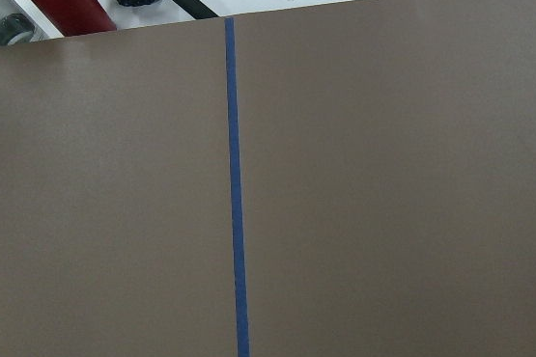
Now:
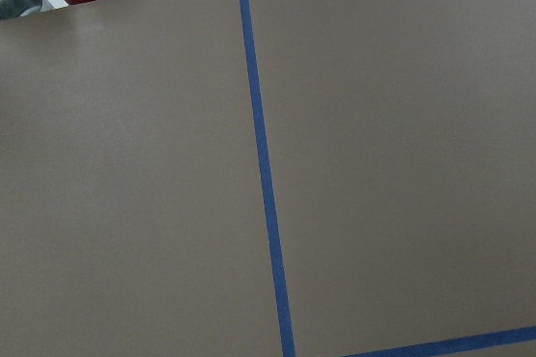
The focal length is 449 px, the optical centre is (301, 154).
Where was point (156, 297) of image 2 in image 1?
[121, 337]
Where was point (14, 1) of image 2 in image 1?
[5, 26]
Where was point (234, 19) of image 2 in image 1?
[219, 63]
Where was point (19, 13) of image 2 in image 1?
[9, 39]
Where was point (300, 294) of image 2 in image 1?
[262, 343]
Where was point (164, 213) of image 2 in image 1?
[135, 252]
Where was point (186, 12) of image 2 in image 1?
[173, 52]
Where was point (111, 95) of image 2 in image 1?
[93, 129]
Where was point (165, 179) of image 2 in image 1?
[139, 218]
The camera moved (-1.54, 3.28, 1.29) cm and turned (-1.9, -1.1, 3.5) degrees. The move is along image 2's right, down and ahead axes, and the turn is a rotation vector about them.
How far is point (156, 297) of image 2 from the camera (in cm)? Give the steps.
In image 1: (121, 337)
Lens distortion: small
With the camera's turn undone = (121, 337) rotated by (1.9, 1.1, -3.5) degrees = (144, 329)
Parallax in y = 329 - 297 = 32 px
Pixels from centre = 329 - 154 = 175 px
Depth = (focal length * move down - pixels from centre * move ahead) / parallax = (449 * 3.28 - 175 * 1.29) / 32 = (1472.72 - 225.75) / 32 = 1246.97 / 32 = 39.0 cm
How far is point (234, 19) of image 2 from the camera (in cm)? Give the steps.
In image 1: (219, 63)
Lens distortion: small
With the camera's turn undone = (219, 63) rotated by (1.9, 1.1, -3.5) degrees = (221, 53)
Parallax in y = 53 - 19 = 34 px
Pixels from centre = 53 - 154 = -101 px
Depth = (focal length * move down - pixels from centre * move ahead) / parallax = (449 * 3.28 - (-101) * 1.29) / 34 = (1472.72 - (-130.29)) / 34 = 1603.01 / 34 = 47.1 cm
